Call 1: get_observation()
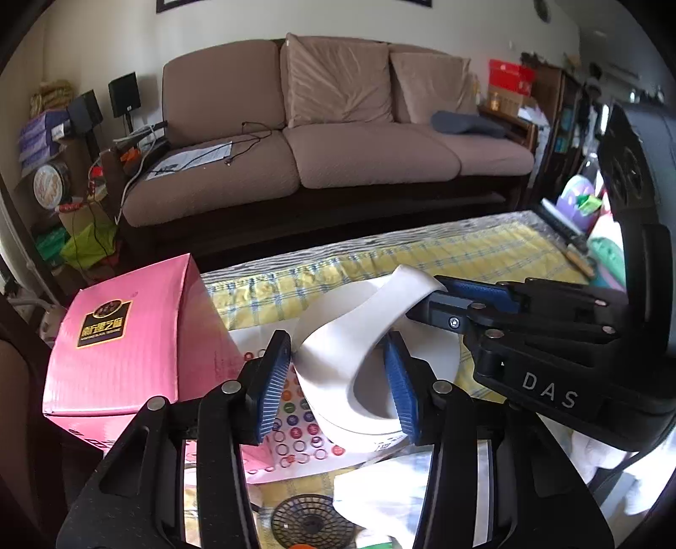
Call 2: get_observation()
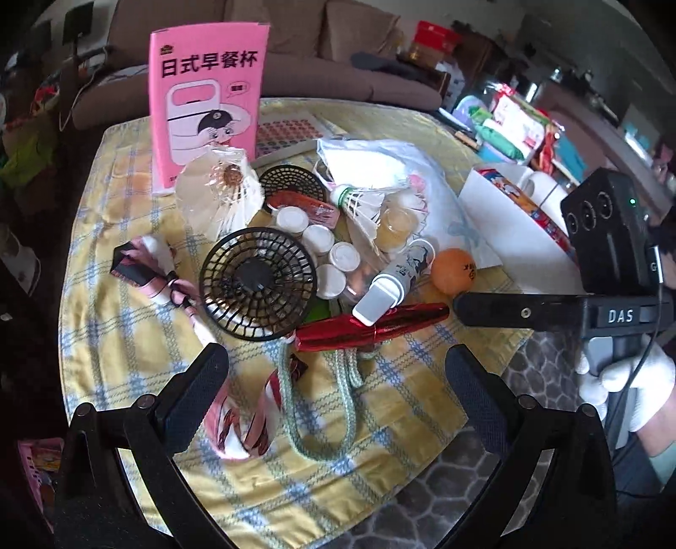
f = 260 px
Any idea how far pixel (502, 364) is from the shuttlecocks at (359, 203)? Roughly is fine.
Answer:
181 mm
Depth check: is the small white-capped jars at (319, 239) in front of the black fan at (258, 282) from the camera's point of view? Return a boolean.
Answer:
false
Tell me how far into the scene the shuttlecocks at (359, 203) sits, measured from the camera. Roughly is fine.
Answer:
203 mm
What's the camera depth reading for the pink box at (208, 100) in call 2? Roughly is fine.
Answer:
164 mm
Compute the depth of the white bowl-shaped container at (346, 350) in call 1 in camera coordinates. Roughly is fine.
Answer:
101 mm
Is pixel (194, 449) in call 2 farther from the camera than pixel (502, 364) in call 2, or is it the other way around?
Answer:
pixel (502, 364) in call 2
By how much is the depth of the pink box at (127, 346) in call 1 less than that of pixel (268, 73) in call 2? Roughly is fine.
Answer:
660 mm
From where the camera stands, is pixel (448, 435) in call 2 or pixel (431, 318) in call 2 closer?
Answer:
pixel (448, 435) in call 2
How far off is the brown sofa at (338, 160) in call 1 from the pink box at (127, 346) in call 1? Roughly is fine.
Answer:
809 mm
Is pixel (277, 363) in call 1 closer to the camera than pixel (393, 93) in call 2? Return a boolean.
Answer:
true
